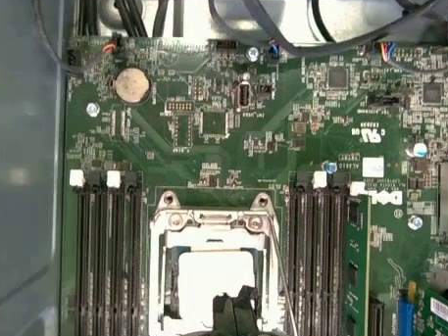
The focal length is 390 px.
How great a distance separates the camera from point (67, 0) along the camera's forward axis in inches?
8.94

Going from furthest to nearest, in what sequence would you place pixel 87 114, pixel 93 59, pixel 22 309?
1. pixel 87 114
2. pixel 93 59
3. pixel 22 309

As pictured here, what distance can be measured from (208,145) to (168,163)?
0.087 ft

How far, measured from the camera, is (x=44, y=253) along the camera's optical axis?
0.21m

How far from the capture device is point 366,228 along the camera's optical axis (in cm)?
20.7

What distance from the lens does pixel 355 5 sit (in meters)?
0.25

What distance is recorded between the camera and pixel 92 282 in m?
0.23

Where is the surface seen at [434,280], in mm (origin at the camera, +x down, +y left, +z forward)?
(61, -114, 215)

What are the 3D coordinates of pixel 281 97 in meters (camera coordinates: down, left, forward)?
(-0.043, -0.035, 0.235)

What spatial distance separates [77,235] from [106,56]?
0.11 m

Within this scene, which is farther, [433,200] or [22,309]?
[433,200]

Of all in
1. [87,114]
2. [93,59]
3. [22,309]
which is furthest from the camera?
[87,114]

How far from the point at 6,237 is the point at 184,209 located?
95mm

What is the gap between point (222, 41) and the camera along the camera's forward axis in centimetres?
22.6

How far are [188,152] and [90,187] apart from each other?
0.06m

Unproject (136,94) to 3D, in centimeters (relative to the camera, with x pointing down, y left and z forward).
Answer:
(-4.3, 5.1, 22.4)

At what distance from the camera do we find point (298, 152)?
0.775 ft

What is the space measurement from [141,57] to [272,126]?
0.294 ft

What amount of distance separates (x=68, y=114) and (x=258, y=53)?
0.12 metres

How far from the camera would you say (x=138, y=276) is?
0.23 metres

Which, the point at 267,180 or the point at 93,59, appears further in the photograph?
the point at 267,180

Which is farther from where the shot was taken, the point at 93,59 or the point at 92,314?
the point at 92,314

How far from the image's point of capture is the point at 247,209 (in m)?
0.23
